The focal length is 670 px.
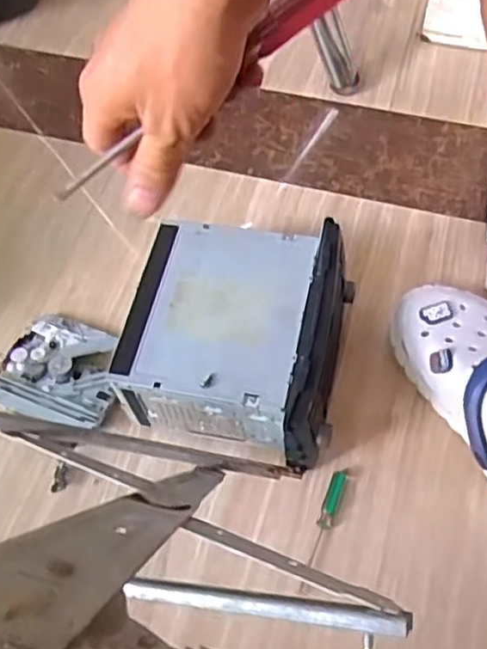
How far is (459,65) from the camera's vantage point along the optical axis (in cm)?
85.8

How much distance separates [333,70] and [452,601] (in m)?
0.596

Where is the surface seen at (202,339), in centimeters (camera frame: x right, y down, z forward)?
(-3.4, 1.3, 56.3)

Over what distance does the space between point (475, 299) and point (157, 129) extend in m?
0.409

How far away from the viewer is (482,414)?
21.95 inches

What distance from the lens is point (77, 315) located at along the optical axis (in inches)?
27.84

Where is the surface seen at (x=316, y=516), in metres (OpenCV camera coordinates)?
(0.064, 0.170, 0.591)

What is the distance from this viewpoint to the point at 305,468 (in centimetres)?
60.6

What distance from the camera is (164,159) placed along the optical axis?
346 mm

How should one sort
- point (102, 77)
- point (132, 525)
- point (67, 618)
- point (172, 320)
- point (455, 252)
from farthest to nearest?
1. point (455, 252)
2. point (172, 320)
3. point (132, 525)
4. point (102, 77)
5. point (67, 618)

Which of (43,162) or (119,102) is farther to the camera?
(43,162)

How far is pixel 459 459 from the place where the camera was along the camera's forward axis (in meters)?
0.620

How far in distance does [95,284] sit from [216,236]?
17.3cm

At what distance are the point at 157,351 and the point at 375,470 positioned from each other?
230 millimetres

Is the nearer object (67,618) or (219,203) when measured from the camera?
(67,618)

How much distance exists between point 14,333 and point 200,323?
23.5 cm

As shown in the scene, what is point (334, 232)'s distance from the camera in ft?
2.012

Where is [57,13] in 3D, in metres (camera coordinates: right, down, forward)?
(-0.254, -0.425, 0.921)

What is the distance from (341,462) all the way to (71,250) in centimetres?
36.7

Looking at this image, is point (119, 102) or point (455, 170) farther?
point (455, 170)

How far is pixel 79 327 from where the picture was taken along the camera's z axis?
2.241 feet

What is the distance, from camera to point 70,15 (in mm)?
925

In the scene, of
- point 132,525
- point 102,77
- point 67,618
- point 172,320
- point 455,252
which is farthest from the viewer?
point 455,252
